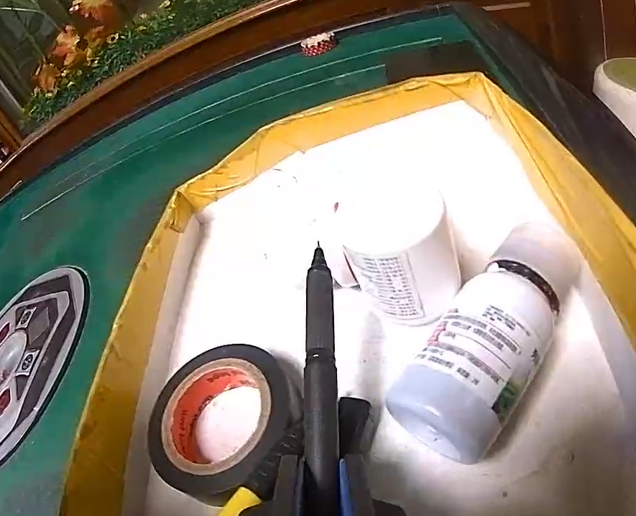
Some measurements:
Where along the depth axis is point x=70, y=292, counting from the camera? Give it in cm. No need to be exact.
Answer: 30 centimeters.
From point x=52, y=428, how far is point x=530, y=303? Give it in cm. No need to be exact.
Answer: 25 centimeters.
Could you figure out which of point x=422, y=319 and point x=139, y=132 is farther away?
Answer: Point x=139, y=132.
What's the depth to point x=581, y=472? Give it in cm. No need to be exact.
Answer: 10 centimeters.
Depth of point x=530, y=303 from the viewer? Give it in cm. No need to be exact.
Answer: 12 centimeters.
